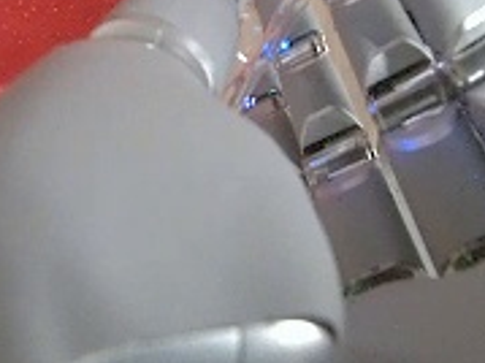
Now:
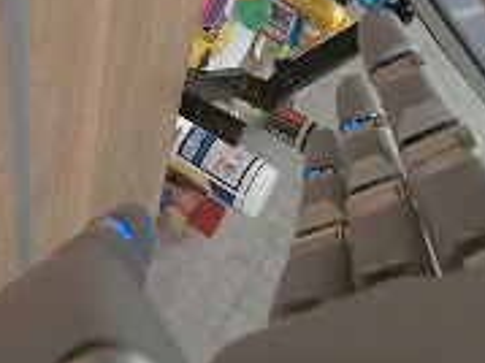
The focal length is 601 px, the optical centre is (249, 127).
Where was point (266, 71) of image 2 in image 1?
out of view
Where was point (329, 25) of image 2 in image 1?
out of view
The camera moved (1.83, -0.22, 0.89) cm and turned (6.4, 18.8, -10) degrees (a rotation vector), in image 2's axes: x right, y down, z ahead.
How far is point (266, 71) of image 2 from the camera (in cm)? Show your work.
Same point in image 1: out of view, so can't triangulate
Estimated depth: about 138.8 cm
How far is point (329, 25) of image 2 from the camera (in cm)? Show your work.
Same point in image 1: out of view, so can't triangulate
Estimated depth: about 140.5 cm
